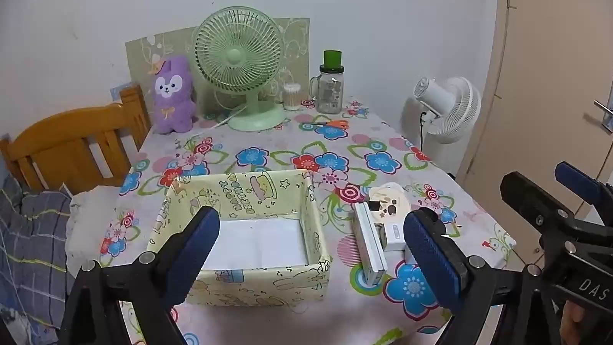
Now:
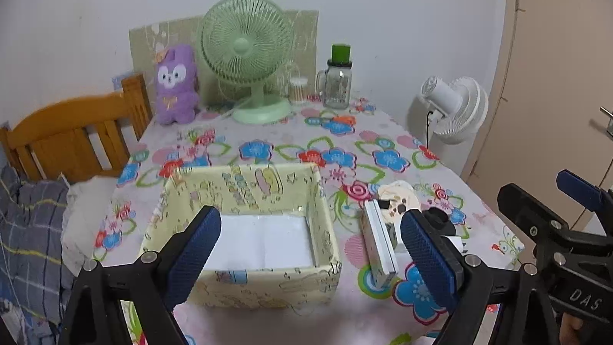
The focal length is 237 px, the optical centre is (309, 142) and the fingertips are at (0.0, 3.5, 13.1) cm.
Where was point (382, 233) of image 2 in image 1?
[372, 233]
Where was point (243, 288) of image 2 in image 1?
[240, 286]
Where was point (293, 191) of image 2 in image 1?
[287, 196]
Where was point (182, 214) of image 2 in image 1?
[183, 220]
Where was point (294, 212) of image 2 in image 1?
[288, 215]
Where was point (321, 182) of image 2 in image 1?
[312, 187]
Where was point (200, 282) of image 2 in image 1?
[202, 282]
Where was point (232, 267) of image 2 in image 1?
[230, 267]
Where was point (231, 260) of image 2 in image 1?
[229, 261]
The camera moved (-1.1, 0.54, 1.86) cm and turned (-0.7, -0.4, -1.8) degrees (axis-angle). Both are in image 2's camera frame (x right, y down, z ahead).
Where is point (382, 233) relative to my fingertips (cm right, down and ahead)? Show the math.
Match in image 1: (372, 233)
Lens distortion: too large to triangulate
Estimated depth ≈ 27.6 cm
Right of the camera ≈ 9.3 cm
Down from the camera ≈ 11.5 cm
Offset = (right, down, depth) − fingertips = (9.3, 11.5, 27.6) − (0.0, 3.5, 13.1) = (9.3, 8.0, 14.5) cm
Is that point where the fingertips would close? no
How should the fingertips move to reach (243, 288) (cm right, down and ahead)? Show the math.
Match in image 1: (240, 286)
Lens distortion: too large to triangulate
Estimated depth ≈ 17.9 cm
Right of the camera ≈ -6.0 cm
Down from the camera ≈ 13.2 cm
Offset = (right, down, depth) − fingertips = (-6.0, 13.2, 17.9) − (0.0, 3.5, 13.1) = (-6.0, 9.7, 4.8) cm
Is that point where the fingertips would close? no
